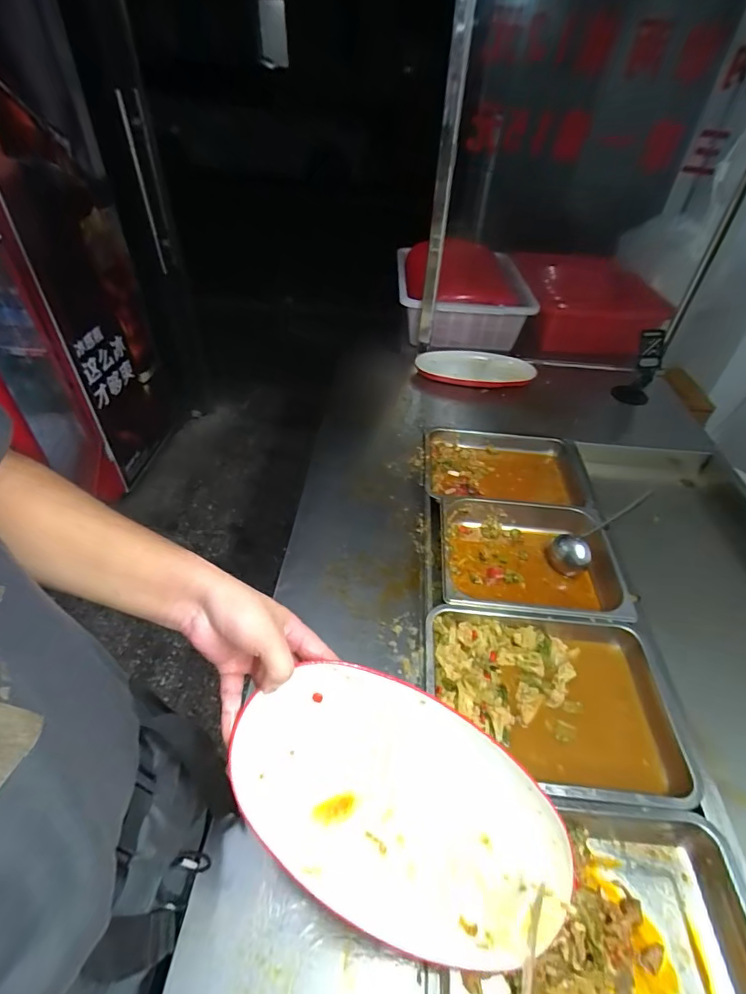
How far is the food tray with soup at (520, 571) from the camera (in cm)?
84.2
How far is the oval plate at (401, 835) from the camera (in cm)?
41.1
